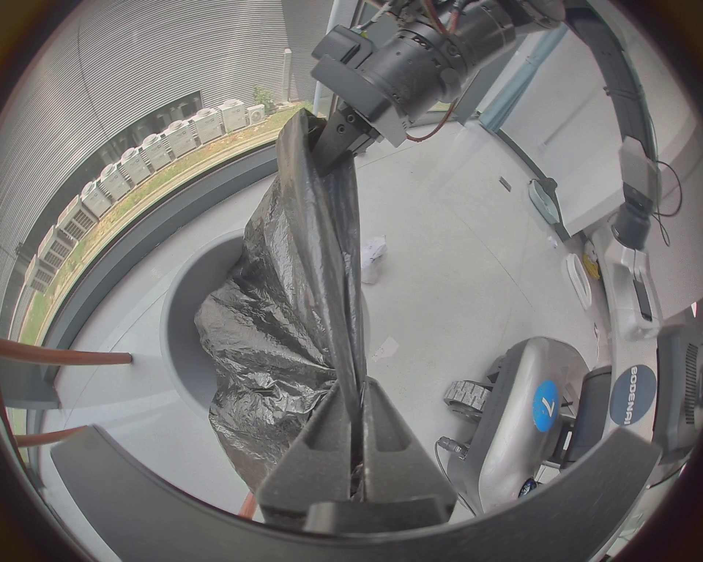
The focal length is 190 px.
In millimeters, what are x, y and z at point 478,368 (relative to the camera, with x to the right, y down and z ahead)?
(389, 267, 479)

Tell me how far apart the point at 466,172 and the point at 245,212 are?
43.52 inches

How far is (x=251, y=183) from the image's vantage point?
0.502 m

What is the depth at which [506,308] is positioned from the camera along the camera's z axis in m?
0.594

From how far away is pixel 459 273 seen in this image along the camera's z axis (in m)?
0.583

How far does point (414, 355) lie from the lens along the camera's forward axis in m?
0.449

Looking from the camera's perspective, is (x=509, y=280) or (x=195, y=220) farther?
(x=509, y=280)

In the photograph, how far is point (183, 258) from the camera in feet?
1.261

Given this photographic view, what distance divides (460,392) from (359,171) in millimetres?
748

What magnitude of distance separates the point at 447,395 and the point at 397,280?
0.325 metres

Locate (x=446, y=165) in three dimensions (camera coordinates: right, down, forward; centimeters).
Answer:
(50.4, -60.8, 83.4)

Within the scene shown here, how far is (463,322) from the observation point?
52.0cm

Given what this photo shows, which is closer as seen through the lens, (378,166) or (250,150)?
(250,150)

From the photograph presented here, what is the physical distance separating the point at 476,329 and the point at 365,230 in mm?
464

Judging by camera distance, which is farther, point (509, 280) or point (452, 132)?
point (452, 132)

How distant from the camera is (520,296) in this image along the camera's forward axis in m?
0.641

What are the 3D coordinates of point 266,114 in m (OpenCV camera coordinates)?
(-0.253, -0.505, 0.430)

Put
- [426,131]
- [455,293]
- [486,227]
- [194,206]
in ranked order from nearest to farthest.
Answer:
[194,206]
[455,293]
[486,227]
[426,131]

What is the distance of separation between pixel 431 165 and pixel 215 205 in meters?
0.910

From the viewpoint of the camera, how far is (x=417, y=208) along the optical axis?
0.635 meters

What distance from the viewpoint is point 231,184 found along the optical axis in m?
0.454

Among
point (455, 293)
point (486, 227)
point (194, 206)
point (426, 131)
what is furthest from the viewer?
point (426, 131)

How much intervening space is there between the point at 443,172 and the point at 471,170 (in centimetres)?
31.1
